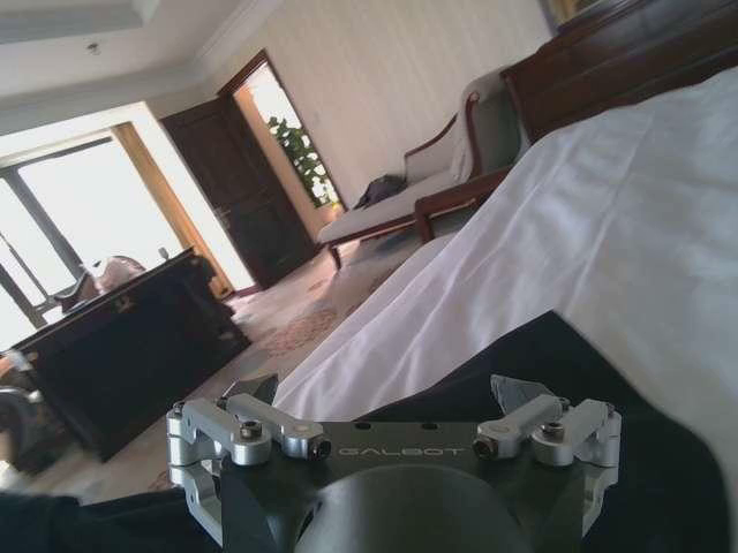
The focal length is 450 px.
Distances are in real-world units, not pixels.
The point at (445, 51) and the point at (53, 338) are 3.2 meters apart.
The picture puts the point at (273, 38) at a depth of 4.1 meters.
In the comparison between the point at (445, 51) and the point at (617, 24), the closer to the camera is the point at (617, 24).
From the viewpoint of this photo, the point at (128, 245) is 4.9 meters away.
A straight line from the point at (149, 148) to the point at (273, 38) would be 1.8 meters long.
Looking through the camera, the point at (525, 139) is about 3.0 meters away.
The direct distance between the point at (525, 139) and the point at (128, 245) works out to 4.2 meters.
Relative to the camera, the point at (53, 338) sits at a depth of 2.5 meters.
